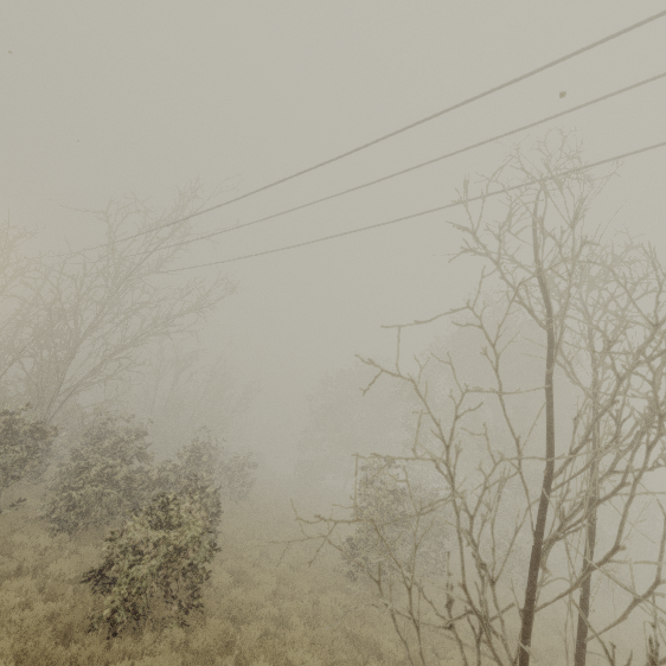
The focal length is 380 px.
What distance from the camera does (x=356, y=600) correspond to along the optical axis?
10921 mm

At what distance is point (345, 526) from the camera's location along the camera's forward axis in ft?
73.6

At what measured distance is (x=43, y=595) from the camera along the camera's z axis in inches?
296

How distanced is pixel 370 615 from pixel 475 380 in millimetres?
20473

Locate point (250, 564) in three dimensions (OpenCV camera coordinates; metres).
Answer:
(-2.47, 6.98, 11.40)

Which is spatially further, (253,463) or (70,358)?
(253,463)

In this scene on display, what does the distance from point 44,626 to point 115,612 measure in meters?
1.09

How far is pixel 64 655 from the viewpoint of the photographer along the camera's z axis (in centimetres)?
591

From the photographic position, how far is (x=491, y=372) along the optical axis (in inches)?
1026

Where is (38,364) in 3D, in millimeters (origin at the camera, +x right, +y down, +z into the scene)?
(-12946, 1437, 16566)

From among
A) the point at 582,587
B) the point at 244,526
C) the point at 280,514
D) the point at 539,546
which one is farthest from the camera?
the point at 280,514

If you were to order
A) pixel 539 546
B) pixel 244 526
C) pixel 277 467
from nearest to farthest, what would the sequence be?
pixel 539 546
pixel 244 526
pixel 277 467

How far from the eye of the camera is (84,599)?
23.0 feet

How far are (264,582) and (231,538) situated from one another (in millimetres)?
4165

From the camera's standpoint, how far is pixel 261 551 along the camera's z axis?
14.3m

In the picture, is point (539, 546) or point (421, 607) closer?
point (539, 546)

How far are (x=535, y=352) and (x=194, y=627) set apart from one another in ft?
82.4

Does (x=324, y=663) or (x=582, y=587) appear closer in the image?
(x=582, y=587)

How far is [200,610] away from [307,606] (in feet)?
10.8

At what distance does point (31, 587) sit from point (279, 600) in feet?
18.4

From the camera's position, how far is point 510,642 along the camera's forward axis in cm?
1052
